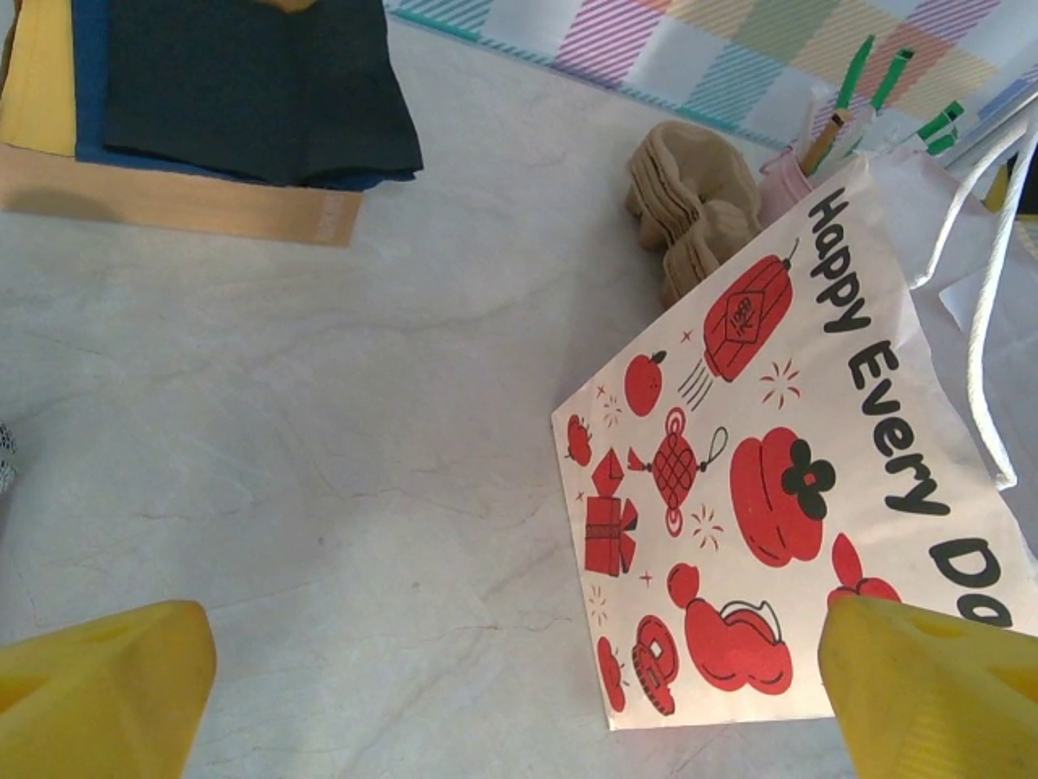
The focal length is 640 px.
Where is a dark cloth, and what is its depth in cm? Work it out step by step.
Location: (250, 90)
Edges: (107, 94), (401, 94)
Size in pixels = 401 - 107 = 294 px
Real size ≈ 18.3 cm
Distance from the camera = focal length * real size / size in pixels = 640 * 18.3 / 294 = 39.8 cm
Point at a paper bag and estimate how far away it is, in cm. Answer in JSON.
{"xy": [769, 461], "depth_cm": 26.7}
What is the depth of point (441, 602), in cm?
37.4
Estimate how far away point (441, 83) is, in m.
0.592
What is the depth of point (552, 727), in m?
0.366
